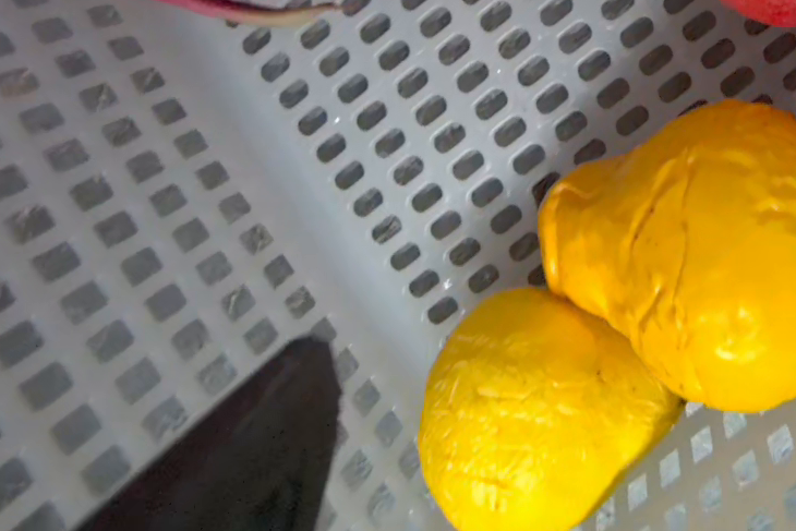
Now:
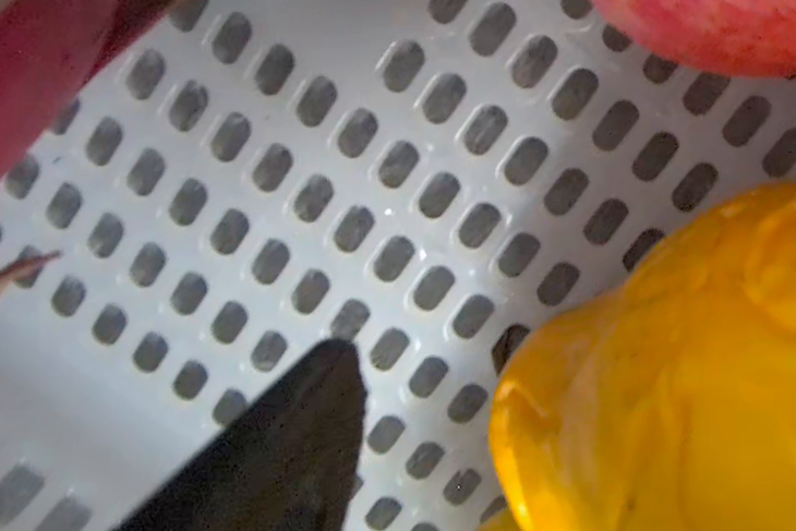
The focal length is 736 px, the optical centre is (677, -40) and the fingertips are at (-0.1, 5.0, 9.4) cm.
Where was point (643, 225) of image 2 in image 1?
[654, 129]
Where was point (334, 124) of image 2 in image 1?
[482, 7]
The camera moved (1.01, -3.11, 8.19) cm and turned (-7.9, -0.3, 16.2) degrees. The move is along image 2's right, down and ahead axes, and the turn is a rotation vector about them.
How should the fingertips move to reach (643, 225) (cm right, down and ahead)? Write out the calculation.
In image 1: (654, 129)
Lens distortion: small
Corrected for the turn = (654, 129) rotated by (7.9, 0.3, -16.2) degrees = (691, 25)
Disparity in y = 25 − 225 = -200 px
Pixels from centre = 25 − (-40) = 65 px
Depth = (focal length × move down − pixels from centre × move ahead) ÷ disparity = (736 × (-3.11) − 65 × 8.19) ÷ (-200) = (-2288.96 − 532.35) ÷ (-200) = -2821.31 ÷ (-200) = 14.1 cm
Right of the camera ≈ -0.7 cm
Down from the camera ≈ 4.8 cm
Offset = (right, down, depth) − fingertips = (-0.7, 4.8, 14.1) − (-0.1, 5.0, 9.4) = (-0.6, -0.2, 4.7) cm
Between the fingers? no
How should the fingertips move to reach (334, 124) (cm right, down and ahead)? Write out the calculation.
In image 1: (482, 7)
Lens distortion: small
Corrected for the turn = (482, 7) rotated by (7.9, 0.3, -16.2) degrees = (493, -41)
Disparity in y = -41 − 124 = -165 px
Pixels from centre = -41 − (-40) = -1 px
Depth = (focal length × move down − pixels from centre × move ahead) ÷ disparity = (736 × (-3.11) − (-1) × 8.19) ÷ (-165) = (-2288.96 − (-8.19)) ÷ (-165) = -2280.77 ÷ (-165) = 13.8 cm
Right of the camera ≈ -6.5 cm
Down from the camera ≈ 2.9 cm
Offset = (right, down, depth) − fingertips = (-6.5, 2.9, 13.8) − (-0.1, 5.0, 9.4) = (-6.4, -2.1, 4.4) cm
Between the fingers? no
